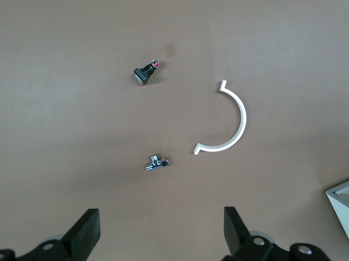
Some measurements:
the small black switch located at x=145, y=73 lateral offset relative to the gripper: left: 5.9 cm
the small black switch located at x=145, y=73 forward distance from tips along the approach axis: 33.0 cm
